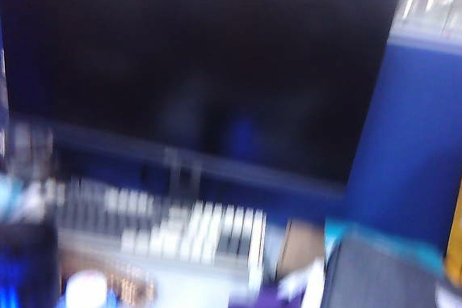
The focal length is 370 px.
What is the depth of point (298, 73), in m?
0.564
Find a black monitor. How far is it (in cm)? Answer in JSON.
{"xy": [254, 74], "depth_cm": 57.3}
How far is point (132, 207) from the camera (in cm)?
69.8
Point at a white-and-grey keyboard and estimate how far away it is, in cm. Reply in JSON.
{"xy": [136, 222], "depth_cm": 66.4}
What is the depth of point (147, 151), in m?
0.648
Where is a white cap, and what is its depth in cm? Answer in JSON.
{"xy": [86, 291], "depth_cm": 31.4}
